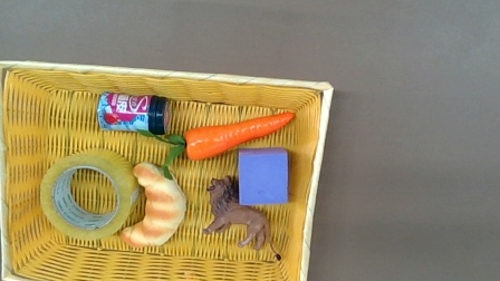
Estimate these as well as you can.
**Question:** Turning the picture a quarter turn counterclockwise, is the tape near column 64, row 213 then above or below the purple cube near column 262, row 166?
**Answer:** Below.

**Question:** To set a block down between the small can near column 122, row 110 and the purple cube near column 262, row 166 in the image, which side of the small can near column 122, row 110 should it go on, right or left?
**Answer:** Right.

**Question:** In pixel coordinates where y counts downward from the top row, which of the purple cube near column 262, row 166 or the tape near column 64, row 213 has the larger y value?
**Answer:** The tape.

